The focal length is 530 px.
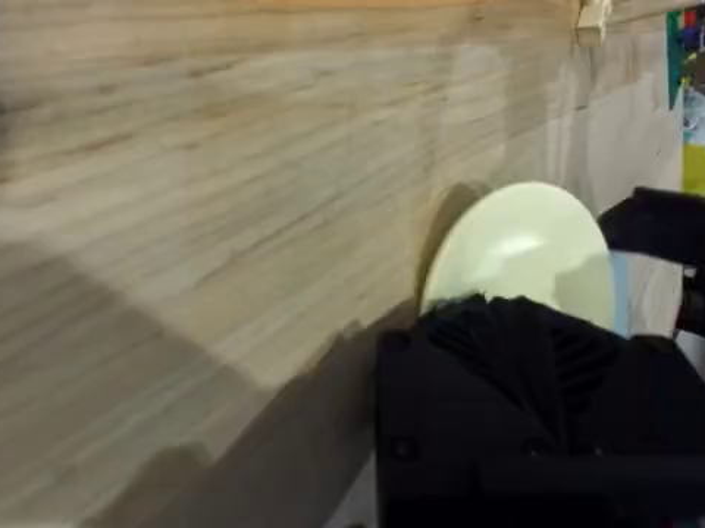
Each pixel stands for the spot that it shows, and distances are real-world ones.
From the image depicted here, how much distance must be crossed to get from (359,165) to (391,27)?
1.96 inches

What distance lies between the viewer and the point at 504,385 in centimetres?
14.2

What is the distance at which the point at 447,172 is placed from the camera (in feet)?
0.687

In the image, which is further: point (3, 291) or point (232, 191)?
point (232, 191)

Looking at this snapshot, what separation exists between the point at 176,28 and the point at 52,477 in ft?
0.290

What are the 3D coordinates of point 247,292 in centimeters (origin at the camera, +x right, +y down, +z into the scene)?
(-2.5, 0.7, 12.8)

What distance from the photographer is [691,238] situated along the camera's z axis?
0.962 ft

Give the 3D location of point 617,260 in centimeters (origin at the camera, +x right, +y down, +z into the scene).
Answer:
(22.8, -0.3, 45.5)

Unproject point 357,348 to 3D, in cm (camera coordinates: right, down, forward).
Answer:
(0.2, 2.6, 16.5)

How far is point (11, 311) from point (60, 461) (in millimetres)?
28

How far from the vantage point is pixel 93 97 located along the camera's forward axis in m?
0.097

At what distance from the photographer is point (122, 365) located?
10.3cm

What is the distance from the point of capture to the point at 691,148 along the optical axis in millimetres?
1724

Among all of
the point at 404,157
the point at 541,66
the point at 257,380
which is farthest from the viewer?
the point at 541,66

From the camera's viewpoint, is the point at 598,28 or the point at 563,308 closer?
the point at 563,308

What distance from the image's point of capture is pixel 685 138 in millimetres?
2052

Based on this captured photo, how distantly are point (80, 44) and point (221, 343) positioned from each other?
0.065 m

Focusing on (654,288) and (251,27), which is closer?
(251,27)

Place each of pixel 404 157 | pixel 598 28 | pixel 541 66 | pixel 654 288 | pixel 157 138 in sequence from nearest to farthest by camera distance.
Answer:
pixel 157 138, pixel 404 157, pixel 541 66, pixel 598 28, pixel 654 288

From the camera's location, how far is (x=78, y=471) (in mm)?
97

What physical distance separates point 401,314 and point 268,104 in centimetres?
9.0

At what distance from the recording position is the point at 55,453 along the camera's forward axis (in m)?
0.093
